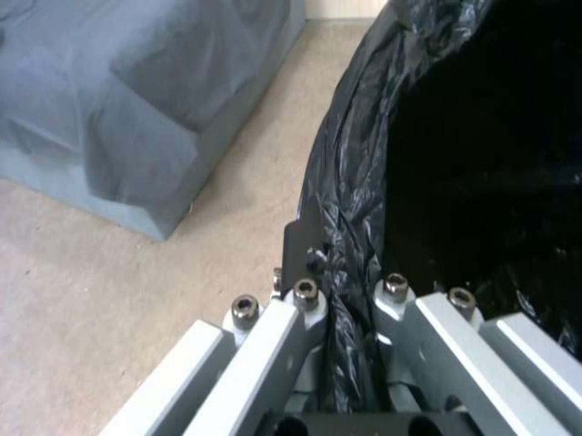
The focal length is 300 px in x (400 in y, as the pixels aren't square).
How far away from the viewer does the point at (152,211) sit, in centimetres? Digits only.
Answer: 56.9
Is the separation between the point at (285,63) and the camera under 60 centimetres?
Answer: No.
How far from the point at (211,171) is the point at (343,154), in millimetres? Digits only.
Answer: 634
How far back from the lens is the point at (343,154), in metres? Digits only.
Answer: 0.115
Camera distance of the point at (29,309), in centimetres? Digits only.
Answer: 61.5
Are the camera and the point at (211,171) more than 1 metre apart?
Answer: No.
